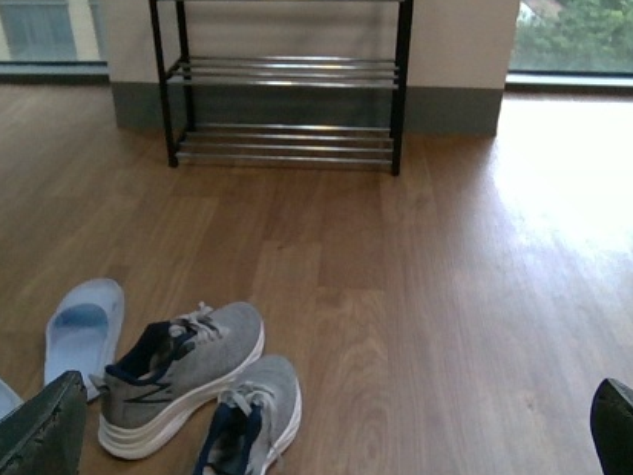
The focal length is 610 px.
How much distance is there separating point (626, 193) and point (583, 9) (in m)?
0.814

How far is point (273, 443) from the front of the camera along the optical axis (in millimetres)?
602

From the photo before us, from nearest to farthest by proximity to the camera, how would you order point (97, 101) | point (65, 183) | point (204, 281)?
1. point (204, 281)
2. point (65, 183)
3. point (97, 101)

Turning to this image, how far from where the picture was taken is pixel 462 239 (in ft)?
3.500

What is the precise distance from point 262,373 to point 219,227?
0.463 m

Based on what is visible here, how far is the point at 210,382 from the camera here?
2.290 ft

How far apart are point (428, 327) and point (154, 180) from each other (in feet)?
2.192

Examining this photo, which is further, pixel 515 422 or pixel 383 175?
pixel 383 175

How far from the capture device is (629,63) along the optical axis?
6.074ft

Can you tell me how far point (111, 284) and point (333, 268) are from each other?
0.343 m

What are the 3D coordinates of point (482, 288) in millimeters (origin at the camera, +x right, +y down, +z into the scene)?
(252, 79, 940)

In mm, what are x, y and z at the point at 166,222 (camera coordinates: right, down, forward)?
(-272, -26, 1095)

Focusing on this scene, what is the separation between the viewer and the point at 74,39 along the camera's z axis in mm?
1841

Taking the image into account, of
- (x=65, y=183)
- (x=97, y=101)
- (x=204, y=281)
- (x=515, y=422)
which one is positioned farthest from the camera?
(x=97, y=101)

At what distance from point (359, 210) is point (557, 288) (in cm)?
37.7

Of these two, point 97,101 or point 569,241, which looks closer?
point 569,241

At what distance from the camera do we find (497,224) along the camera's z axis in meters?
1.119

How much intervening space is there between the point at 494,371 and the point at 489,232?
36.6 cm

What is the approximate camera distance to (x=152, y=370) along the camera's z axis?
2.178 feet

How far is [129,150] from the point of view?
136.3 cm

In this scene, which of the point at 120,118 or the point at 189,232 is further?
the point at 120,118

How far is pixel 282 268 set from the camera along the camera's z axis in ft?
3.199

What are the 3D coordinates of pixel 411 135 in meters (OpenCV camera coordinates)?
(0.225, -0.242, 1.478)
